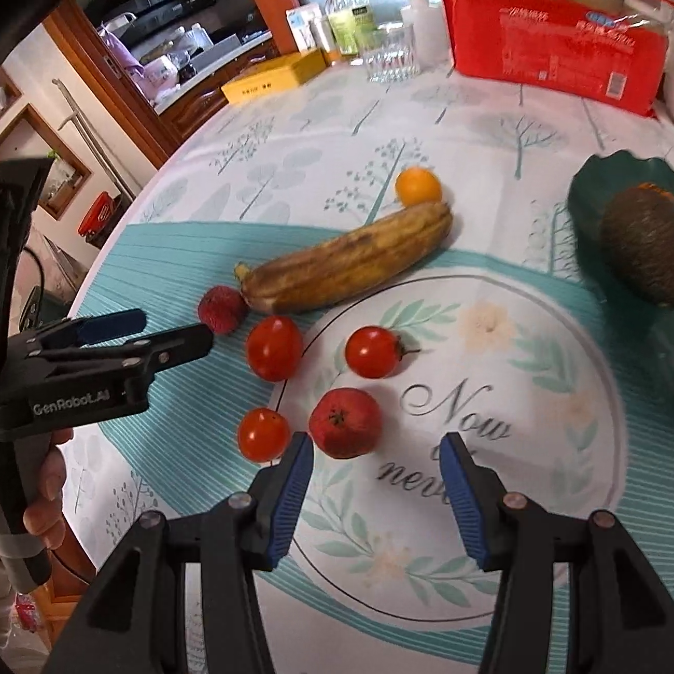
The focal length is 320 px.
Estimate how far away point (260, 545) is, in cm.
6.2
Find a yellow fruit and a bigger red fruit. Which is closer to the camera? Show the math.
Yellow fruit: at (341, 267), depth ≈ 16.5 cm
Bigger red fruit: at (344, 424), depth ≈ 13.8 cm
Depths: 13.8 < 16.5
Answer: bigger red fruit
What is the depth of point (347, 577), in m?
0.14
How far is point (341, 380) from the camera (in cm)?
17.4
